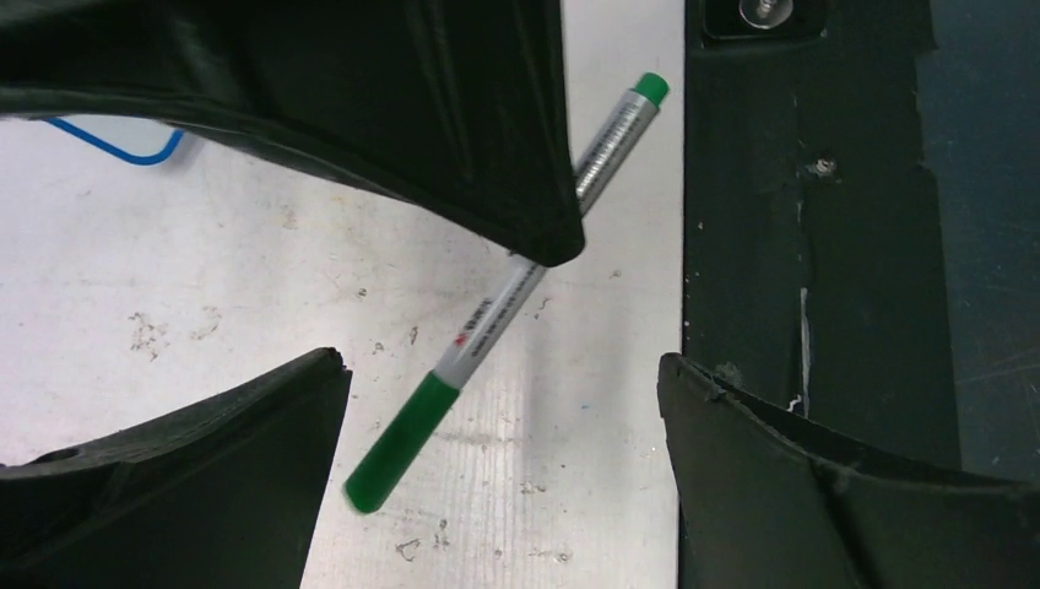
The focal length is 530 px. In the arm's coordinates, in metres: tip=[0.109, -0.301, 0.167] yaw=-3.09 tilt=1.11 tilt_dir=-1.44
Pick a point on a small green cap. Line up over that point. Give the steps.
Small green cap: at (651, 86)
Where the gripper would land: (498, 361)
Error right in the image: about 0.044 m
Error up in the image: about 0.069 m
Image right, in the arm's axes = (cos(yaw), sin(yaw)) = (cos(-3.09), sin(-3.09)) = (-0.999, -0.052)
Image up, in the arm's axes = (-sin(yaw), cos(yaw)) = (0.052, -0.999)
Move = error right * image right + error up * image up = 0.044 * (-0.999, -0.052) + 0.069 * (0.052, -0.999) = (-0.040, -0.071) m
New position = tip + move = (0.109, -0.301) + (-0.040, -0.071) = (0.069, -0.372) m
Distance to move = sqrt((-0.040)^2 + (-0.071)^2) = 0.081 m
Lined up before moving (within 0.02 m)? 0.081 >= 0.02, so no
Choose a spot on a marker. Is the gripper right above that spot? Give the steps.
Marker: at (373, 479)
Where the gripper would land: (498, 361)
Error right in the image: about -0.030 m
Error up in the image: about -0.032 m
Image right, in the arm's axes = (cos(yaw), sin(yaw)) = (cos(-3.09), sin(-3.09)) = (-0.999, -0.052)
Image up, in the arm's axes = (-sin(yaw), cos(yaw)) = (0.052, -0.999)
Move = error right * image right + error up * image up = -0.030 * (-0.999, -0.052) + (-0.032) * (0.052, -0.999) = (0.028, 0.034) m
New position = tip + move = (0.109, -0.301) + (0.028, 0.034) = (0.137, -0.267) m
Distance to move = sqrt(0.028^2 + 0.034^2) = 0.044 m
Lined up (within 0.02 m)? 0.044 >= 0.02, so no
